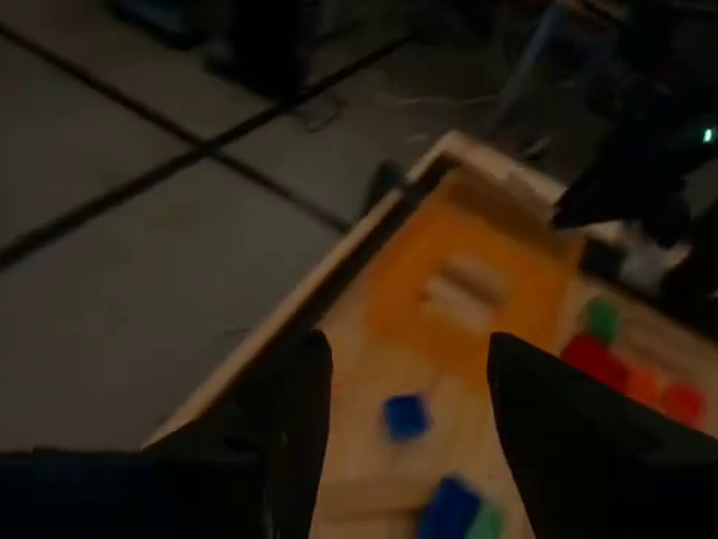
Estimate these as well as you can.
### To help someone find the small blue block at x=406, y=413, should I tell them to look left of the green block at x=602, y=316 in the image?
Yes.

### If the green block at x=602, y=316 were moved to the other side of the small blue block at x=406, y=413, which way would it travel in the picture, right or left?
Left.

